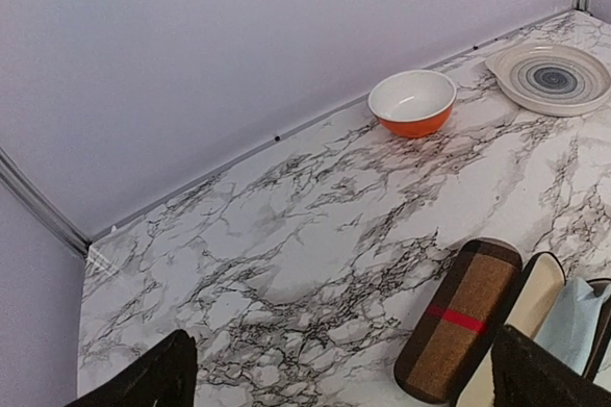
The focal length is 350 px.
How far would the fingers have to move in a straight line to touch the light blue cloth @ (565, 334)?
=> 22.1cm
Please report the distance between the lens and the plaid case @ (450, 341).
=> 24.0cm
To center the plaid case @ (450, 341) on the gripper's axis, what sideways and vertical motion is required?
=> 8.4cm to the right, 13.3cm down
